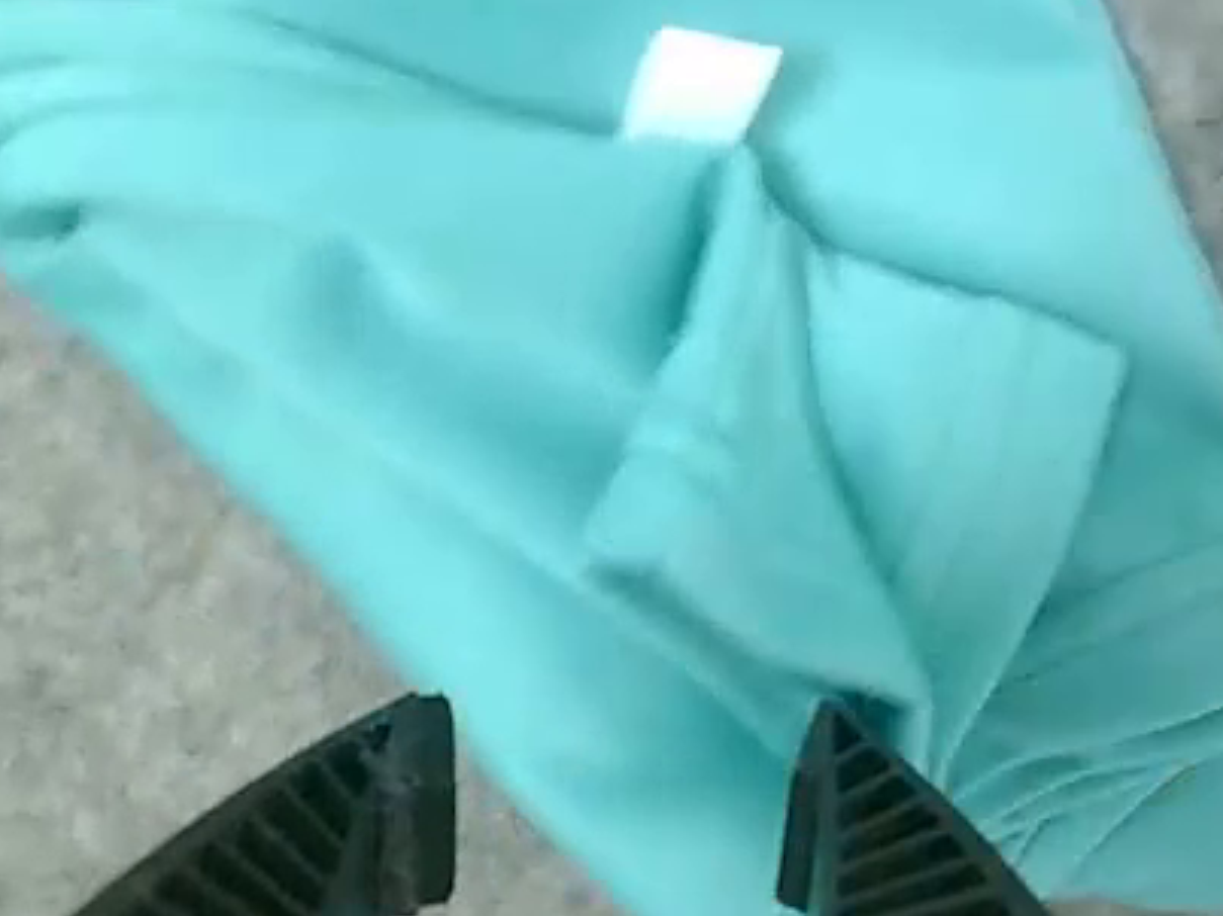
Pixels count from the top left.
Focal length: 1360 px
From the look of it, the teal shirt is 149 mm from the camera.
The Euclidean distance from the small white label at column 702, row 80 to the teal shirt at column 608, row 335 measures 37 mm.
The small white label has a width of 15 mm.
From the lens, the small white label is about 164 mm away.
